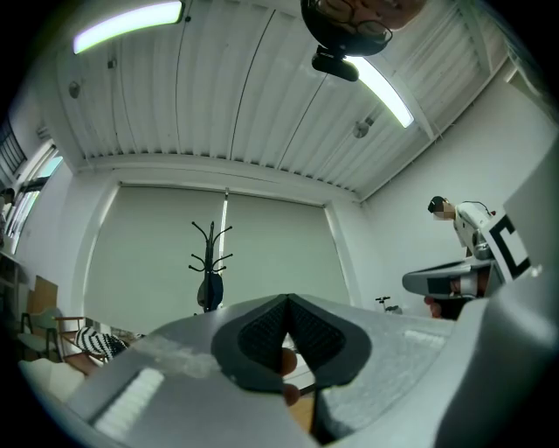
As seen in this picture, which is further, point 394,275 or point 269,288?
point 394,275

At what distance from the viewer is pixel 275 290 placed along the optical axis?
139.4cm

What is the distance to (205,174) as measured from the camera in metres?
1.551

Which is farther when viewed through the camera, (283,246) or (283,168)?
(283,168)

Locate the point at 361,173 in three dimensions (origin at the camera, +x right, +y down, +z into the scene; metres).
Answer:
(1.435, -1.000, 2.098)

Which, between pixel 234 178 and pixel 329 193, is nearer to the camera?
pixel 234 178

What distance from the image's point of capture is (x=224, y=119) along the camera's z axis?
45.79 inches

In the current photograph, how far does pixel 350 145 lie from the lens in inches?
63.08

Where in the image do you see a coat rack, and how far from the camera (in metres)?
[210, 262], 0.839 metres

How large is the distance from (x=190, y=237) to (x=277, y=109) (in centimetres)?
173.3

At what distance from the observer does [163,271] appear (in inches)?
40.97

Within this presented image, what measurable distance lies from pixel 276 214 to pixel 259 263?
0.757 metres

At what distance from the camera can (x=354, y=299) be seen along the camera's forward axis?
5.184 ft

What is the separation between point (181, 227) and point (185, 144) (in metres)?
1.090

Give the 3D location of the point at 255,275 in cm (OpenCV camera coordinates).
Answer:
(-30.5, 52.4, 139.6)

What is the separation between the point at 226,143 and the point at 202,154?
0.402m

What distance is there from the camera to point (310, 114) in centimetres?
122.4

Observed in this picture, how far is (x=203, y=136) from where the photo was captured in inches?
50.81
